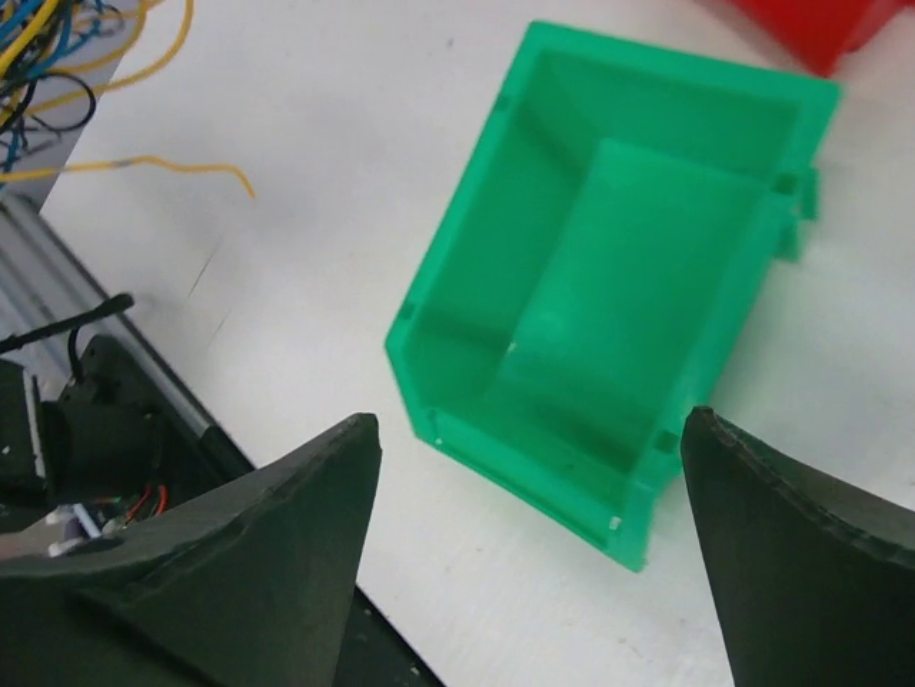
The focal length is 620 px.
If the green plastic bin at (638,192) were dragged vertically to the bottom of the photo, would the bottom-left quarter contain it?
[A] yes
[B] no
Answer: [B]
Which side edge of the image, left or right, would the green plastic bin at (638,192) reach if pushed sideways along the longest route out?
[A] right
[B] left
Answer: [B]
